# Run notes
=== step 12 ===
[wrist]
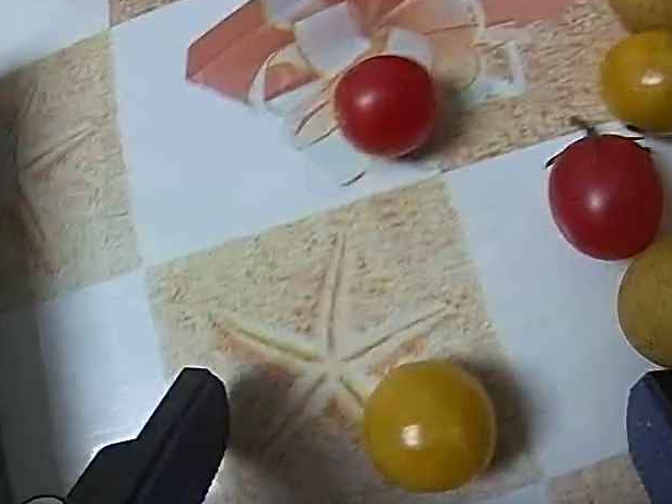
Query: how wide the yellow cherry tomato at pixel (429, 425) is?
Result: 2.3 cm
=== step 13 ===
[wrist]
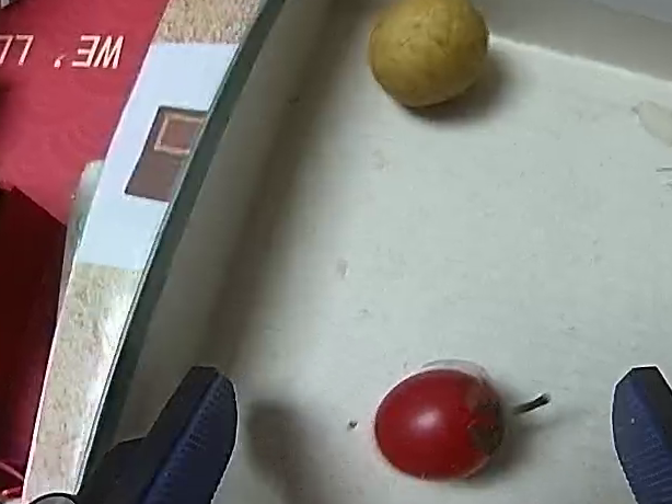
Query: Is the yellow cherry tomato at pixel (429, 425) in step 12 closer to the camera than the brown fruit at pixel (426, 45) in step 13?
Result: yes
